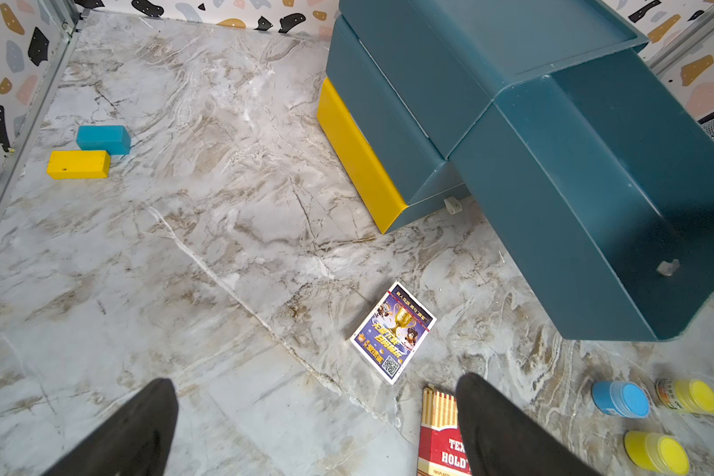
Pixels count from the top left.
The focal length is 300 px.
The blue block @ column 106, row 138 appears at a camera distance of 35.8cm.
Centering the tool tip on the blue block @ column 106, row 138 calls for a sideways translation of 25.3cm left.
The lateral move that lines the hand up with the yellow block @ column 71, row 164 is 28.8cm left.
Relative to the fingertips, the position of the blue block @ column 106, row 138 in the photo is higher.
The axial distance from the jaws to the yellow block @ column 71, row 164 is 27.7cm.
